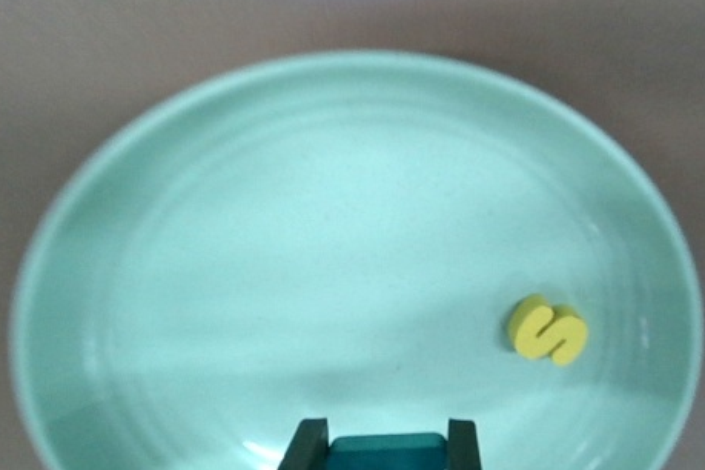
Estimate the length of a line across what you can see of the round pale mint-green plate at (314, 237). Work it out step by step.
Real size ≈ 18.2 cm
Edge pixels: (17, 285), (696, 285)
Apparent size = 696 - 17 = 679 px
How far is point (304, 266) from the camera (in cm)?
18.3
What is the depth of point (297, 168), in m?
0.170
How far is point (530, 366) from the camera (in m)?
0.205
